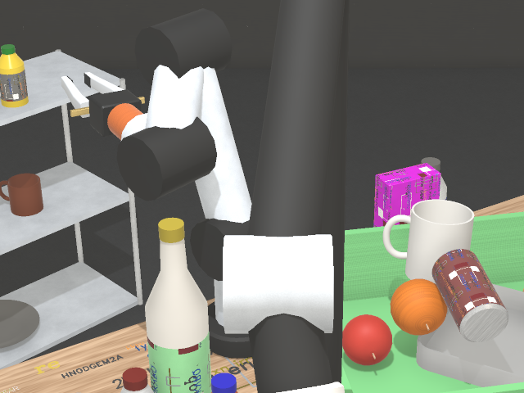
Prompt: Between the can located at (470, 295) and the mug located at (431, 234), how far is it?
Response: 0.13 m

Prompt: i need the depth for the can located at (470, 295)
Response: 1.44 m

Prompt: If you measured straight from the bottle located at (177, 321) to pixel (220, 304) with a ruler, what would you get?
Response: 0.24 m

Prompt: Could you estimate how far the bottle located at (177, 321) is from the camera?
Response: 1.32 m

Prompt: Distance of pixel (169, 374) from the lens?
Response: 1.36 m

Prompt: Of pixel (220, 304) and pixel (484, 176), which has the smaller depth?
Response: pixel (220, 304)

